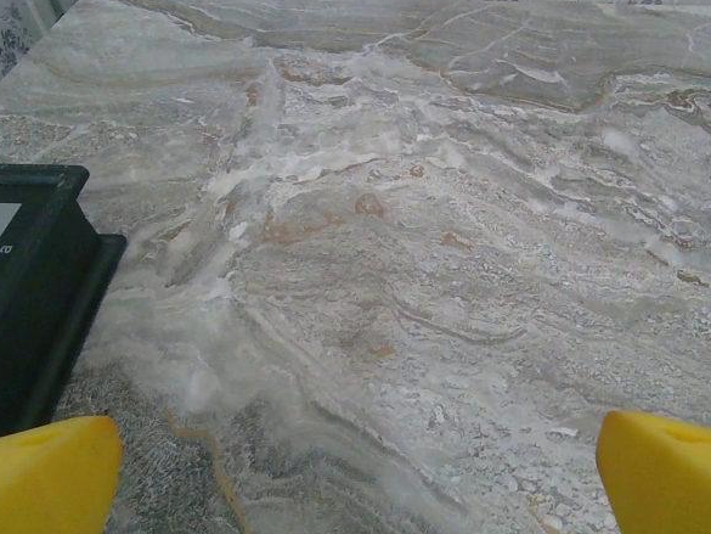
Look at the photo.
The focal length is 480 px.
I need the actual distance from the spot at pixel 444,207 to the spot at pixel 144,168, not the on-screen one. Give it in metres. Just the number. 0.153
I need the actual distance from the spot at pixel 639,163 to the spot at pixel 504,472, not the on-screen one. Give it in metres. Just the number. 0.177
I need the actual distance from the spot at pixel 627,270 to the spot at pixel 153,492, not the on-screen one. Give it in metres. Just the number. 0.198
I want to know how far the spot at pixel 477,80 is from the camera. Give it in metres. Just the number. 0.289
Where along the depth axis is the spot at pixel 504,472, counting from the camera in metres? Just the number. 0.152
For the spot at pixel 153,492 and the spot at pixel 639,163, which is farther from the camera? spot at pixel 639,163
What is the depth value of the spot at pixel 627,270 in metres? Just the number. 0.201
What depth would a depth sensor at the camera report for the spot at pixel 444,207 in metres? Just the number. 0.224
